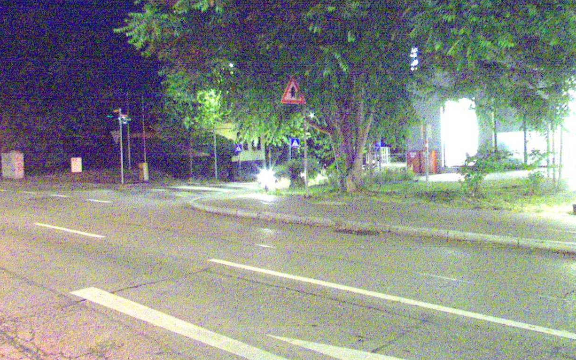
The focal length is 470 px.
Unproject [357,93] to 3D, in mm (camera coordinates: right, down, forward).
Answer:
(1919, -2313, 12711)

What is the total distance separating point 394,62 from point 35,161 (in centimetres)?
2722

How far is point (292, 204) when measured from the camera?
38.0 feet

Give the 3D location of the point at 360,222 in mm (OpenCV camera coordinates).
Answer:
(1358, 770, 8768)

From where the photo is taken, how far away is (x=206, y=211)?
12.1m

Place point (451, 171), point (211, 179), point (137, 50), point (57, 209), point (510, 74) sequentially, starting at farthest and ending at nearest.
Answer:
1. point (211, 179)
2. point (451, 171)
3. point (57, 209)
4. point (510, 74)
5. point (137, 50)

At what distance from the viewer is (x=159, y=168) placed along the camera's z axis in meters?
41.4

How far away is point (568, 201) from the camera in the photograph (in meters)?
9.99

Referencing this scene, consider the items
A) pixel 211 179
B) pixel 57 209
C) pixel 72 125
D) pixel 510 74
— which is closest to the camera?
pixel 510 74

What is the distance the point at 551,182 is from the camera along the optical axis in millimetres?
11677

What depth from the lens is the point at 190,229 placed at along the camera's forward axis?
930cm

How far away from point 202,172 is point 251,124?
24.0 m

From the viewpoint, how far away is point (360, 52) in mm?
9508

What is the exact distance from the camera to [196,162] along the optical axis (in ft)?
127

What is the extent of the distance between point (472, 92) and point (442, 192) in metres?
2.83

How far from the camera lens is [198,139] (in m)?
34.1

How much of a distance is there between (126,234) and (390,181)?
13.1 metres

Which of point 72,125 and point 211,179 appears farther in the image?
point 211,179

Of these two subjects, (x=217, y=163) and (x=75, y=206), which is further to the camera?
(x=217, y=163)

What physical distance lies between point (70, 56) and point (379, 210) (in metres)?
26.5

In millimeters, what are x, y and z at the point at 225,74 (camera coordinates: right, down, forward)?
(-1546, -2577, 11740)

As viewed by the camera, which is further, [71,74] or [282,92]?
[71,74]

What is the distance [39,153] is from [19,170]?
1.61m
